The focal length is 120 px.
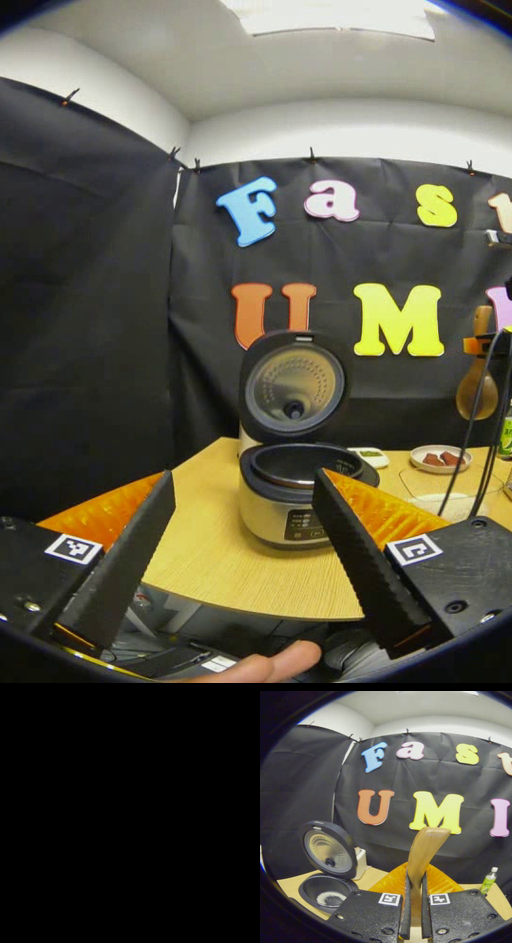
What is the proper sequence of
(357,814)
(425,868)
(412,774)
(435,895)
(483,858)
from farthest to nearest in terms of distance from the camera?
(357,814), (412,774), (483,858), (425,868), (435,895)

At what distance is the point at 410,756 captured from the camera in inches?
31.54

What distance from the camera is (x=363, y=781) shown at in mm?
937

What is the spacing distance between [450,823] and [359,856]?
25.24 inches

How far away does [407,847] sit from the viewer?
76.3cm

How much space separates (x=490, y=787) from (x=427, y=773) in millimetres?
517

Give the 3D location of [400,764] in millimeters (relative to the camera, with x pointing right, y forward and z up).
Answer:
(92, 837, 496)

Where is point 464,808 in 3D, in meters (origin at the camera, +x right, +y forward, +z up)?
(0.526, 0.624, 0.069)

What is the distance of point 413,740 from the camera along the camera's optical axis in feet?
2.661

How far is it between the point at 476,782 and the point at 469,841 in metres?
0.509

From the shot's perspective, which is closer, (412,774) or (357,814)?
(412,774)

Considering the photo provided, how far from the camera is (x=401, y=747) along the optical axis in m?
0.849

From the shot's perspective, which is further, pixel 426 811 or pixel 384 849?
pixel 384 849

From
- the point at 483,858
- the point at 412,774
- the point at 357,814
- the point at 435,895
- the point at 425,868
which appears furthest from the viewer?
the point at 357,814

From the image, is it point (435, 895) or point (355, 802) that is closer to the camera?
point (435, 895)

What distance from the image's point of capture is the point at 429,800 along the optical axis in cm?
74.0

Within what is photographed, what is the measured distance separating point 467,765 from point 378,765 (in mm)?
751

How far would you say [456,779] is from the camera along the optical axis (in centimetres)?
67.0

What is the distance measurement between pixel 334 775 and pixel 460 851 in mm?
1182

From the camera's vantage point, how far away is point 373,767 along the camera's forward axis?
907 millimetres

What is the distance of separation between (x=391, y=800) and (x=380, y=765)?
1.256 ft

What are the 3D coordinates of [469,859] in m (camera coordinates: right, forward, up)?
(0.548, 0.555, -0.338)

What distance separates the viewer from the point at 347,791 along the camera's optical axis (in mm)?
974
